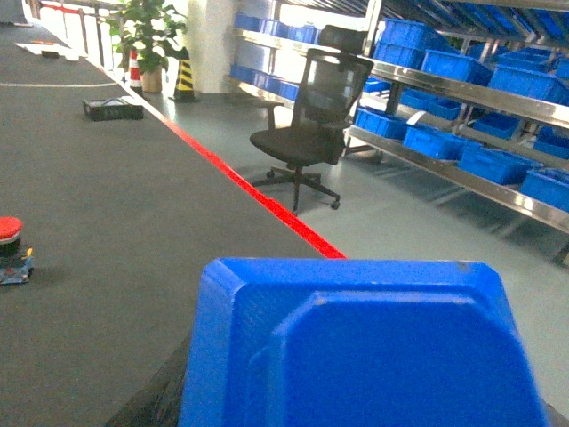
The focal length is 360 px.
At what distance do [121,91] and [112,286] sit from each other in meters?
1.079

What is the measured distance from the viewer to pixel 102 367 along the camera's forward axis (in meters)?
0.367

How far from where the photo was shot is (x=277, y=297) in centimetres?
6.2

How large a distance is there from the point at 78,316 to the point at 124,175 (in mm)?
411

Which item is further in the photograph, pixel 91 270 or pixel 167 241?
pixel 167 241

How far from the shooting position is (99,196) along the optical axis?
667 mm

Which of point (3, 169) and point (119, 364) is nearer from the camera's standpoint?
point (119, 364)

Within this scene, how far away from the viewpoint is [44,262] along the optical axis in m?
0.485

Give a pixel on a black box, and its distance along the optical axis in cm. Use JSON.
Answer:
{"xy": [114, 108], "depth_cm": 102.2}

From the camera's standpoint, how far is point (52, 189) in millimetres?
660

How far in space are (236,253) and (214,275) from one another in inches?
20.40

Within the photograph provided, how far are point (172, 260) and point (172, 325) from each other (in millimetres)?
131

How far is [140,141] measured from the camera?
36.60 inches

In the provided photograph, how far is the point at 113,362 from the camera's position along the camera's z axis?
374 millimetres

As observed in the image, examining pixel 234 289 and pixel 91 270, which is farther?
pixel 91 270

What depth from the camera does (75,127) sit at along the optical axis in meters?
0.947

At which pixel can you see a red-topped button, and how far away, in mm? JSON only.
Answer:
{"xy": [12, 251], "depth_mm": 428}

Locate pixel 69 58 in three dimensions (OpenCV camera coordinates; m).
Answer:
(-1.031, -0.760, 1.655)

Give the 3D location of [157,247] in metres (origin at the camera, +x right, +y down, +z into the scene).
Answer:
(-0.209, 0.040, 0.558)
